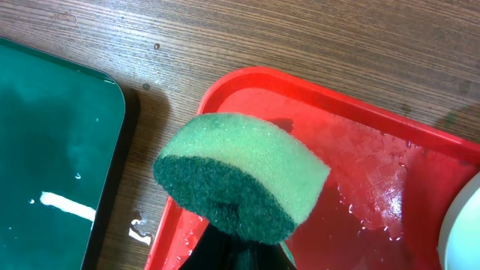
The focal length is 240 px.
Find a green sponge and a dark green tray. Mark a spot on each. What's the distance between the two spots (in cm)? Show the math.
Green sponge: at (237, 172), depth ≈ 6.2 cm
Dark green tray: at (69, 112), depth ≈ 21.0 cm
Gap in the image plane ≈ 15.1 cm
Depth gap = 21.0 − 6.2 = 14.8 cm
Straight-line distance = √(gap in the image plane² + depth gap²) = √(15.1² + 14.8²) = 21.1 cm
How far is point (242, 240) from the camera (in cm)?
7.0
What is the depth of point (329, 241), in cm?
21.7
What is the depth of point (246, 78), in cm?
19.3
